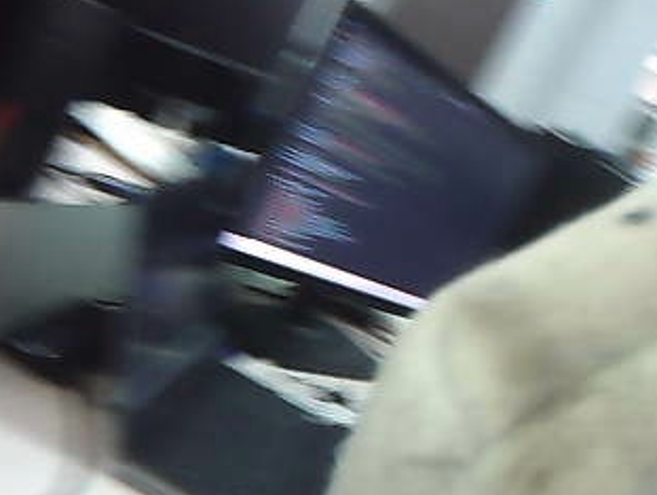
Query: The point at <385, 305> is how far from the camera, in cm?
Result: 157.2 centimetres
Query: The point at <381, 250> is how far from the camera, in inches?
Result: 59.1 inches
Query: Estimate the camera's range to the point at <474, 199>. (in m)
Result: 1.621 metres
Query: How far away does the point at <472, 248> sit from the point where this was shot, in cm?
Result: 168.2 centimetres
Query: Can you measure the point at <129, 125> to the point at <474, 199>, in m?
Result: 0.576 metres
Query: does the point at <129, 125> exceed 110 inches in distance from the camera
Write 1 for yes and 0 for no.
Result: 0
